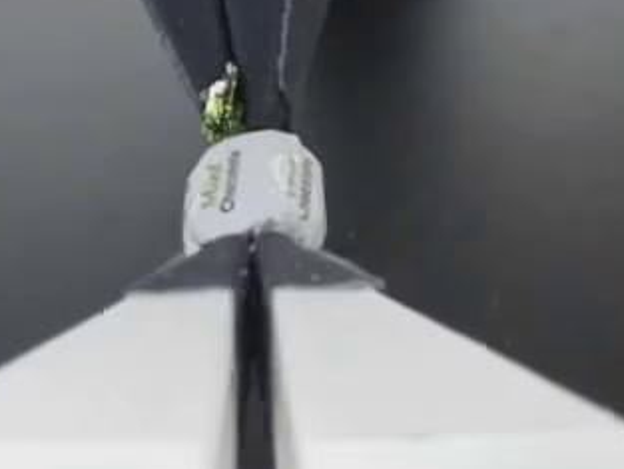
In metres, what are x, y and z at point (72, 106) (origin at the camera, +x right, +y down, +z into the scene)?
(-0.093, -0.050, 0.490)

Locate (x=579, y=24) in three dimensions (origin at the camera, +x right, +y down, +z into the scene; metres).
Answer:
(0.102, -0.081, 0.491)

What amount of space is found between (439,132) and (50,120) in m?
0.149

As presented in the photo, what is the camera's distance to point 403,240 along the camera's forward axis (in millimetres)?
416

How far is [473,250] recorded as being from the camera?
410 millimetres

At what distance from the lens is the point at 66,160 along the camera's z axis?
0.467 m

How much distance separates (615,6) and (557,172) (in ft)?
0.328

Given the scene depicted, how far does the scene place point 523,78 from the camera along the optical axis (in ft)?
1.544

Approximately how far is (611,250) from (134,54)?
213mm

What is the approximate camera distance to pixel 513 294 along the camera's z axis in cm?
39.4

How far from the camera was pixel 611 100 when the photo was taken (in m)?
0.456

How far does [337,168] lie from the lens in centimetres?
44.6

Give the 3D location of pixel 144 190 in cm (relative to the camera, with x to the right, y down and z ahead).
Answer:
(-5.9, -1.6, 45.0)

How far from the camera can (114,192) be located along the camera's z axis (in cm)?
45.0

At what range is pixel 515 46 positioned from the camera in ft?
1.592
